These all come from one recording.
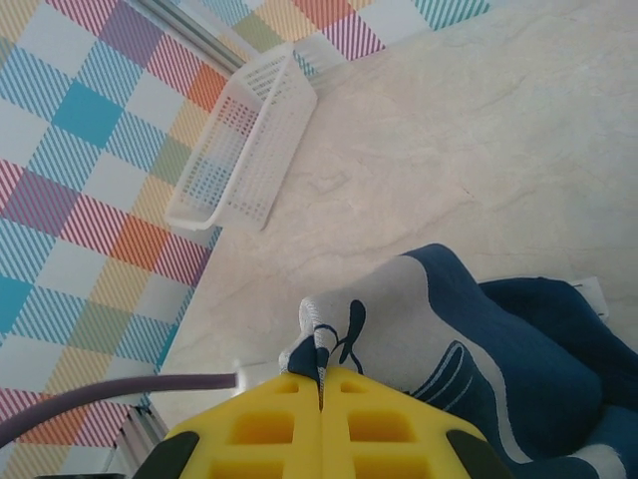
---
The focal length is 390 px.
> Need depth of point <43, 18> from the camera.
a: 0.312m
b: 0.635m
b: 0.635m
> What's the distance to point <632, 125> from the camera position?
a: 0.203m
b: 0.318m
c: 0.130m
b: 0.318m
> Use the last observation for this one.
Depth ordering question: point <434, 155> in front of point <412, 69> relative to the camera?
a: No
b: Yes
b: Yes
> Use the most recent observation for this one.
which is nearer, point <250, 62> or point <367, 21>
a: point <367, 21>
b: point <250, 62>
a: point <367, 21>
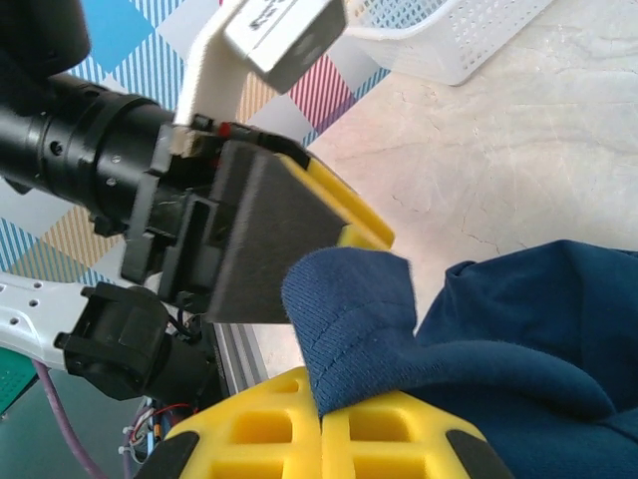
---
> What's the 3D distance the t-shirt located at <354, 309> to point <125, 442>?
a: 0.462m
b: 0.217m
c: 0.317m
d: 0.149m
a: 0.462m
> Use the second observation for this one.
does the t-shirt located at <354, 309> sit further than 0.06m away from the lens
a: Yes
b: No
a: Yes
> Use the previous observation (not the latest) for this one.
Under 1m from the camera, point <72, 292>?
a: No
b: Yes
b: Yes
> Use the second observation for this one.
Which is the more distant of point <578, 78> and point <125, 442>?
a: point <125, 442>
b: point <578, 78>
a: point <125, 442>
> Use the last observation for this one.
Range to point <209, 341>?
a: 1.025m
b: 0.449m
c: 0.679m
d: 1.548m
b: 0.449m
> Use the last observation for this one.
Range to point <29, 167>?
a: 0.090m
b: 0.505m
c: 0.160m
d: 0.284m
c: 0.160m
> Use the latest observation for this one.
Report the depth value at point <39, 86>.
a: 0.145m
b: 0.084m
a: 0.145m
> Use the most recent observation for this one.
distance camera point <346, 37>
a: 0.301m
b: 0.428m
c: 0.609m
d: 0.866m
c: 0.609m
